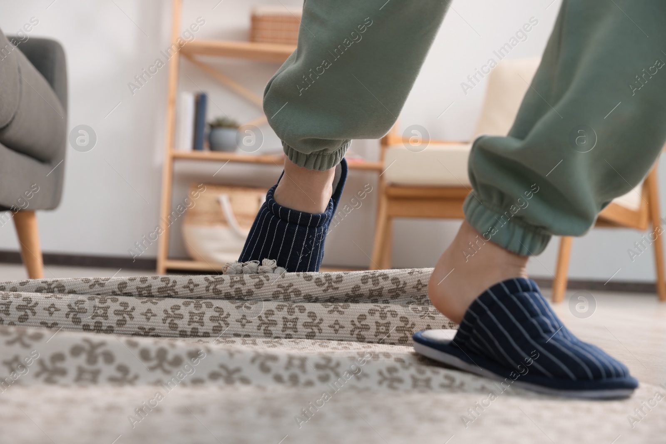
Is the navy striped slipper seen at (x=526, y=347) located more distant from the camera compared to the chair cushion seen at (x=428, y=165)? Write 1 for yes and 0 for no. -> 0
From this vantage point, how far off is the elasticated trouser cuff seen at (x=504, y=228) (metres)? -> Approx. 0.785m.
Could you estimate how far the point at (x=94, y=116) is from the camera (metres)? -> Approx. 2.383m.
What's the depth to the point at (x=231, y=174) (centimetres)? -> Approx. 245.3cm.
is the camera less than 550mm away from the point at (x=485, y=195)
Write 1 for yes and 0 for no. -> 0
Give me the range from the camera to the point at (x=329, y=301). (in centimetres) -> Approx. 90.6cm.
